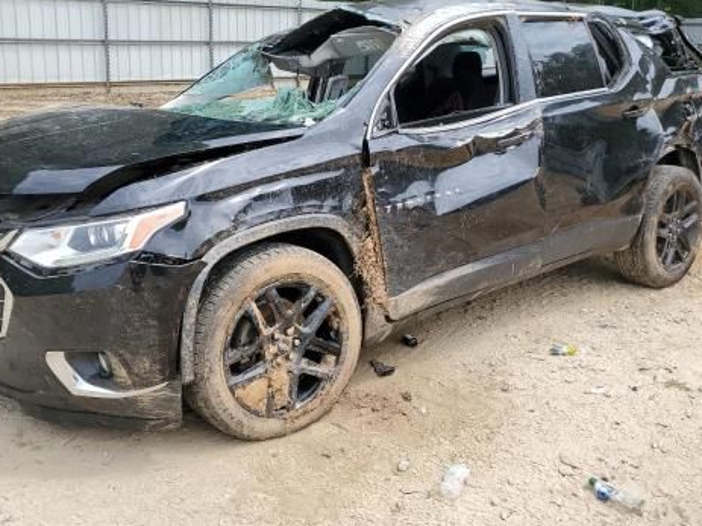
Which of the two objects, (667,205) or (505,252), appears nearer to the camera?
(505,252)

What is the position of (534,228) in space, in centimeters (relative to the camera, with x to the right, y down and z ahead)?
(94, -18, 400)

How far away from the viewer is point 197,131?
3.17 meters

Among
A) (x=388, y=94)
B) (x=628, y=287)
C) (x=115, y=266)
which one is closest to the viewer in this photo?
(x=115, y=266)

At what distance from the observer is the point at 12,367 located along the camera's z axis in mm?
2860

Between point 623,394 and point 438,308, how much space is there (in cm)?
95

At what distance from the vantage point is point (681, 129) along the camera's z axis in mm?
4926

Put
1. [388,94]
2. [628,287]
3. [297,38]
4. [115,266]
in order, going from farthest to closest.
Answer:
[628,287] > [297,38] > [388,94] > [115,266]

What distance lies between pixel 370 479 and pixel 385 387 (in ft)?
2.50

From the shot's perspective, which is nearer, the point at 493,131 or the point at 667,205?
the point at 493,131

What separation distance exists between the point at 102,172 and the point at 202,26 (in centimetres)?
1739

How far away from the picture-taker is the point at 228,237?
2.88m

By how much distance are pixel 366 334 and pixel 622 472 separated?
1181mm

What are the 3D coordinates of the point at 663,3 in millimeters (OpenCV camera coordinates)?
(14802, -12303, 36829)

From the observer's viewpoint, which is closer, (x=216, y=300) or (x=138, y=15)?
(x=216, y=300)

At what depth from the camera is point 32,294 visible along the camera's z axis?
2.70 meters

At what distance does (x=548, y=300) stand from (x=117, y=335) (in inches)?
117

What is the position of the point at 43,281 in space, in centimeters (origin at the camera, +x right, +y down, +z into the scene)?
(-108, 6, 268)

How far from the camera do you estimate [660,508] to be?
286 centimetres

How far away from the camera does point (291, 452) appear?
3148 mm

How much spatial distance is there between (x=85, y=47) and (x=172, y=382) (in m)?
16.1

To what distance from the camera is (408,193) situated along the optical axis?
3.40 metres

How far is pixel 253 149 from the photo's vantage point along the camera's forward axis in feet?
9.97
